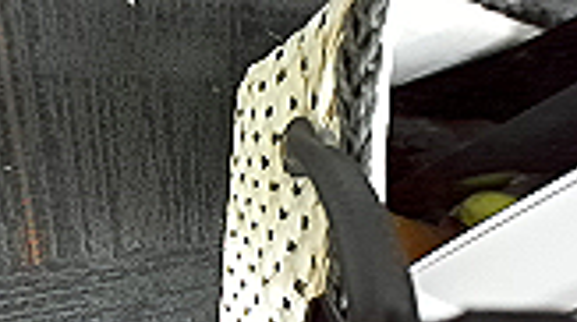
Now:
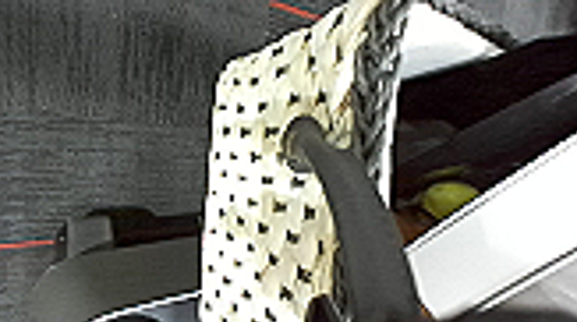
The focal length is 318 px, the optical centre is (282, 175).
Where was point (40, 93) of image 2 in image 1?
[127, 226]
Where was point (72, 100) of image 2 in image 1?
[169, 226]
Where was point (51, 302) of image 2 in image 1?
out of view
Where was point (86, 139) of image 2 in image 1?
[192, 275]
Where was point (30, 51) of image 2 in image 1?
[107, 170]
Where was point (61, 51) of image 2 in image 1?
[149, 159]
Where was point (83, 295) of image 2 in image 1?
out of view
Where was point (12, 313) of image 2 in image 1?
out of view
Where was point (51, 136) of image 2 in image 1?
[146, 281]
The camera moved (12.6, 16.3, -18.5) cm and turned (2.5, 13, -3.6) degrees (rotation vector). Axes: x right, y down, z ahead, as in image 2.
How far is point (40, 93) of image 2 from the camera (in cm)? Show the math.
Match in image 1: (127, 226)
Lens distortion: small
Without the rotation = (127, 226) rotated by (-2.5, -13, 3.6) degrees = (19, 236)
Disparity in y = 236 - 93 = 143 px
Pixels from centre = 236 - 175 = 61 px
Depth = (focal length × move down - pixels from centre × move ahead) / disparity = (318 × 16.3 - 61 × (-18.5)) / 143 = (5183.4 - (-1128.5)) / 143 = 6311.9 / 143 = 44.1 cm
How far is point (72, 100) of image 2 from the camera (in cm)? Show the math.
Match in image 1: (169, 226)
Lens distortion: small
Without the rotation = (169, 226) rotated by (-2.5, -13, 3.6) degrees = (74, 237)
Disparity in y = 237 - 100 = 137 px
Pixels from centre = 237 - 175 = 62 px
Depth = (focal length × move down - pixels from centre × move ahead) / disparity = (318 × 16.3 - 62 × (-18.5)) / 137 = (5183.4 - (-1147)) / 137 = 6330.4 / 137 = 46.2 cm
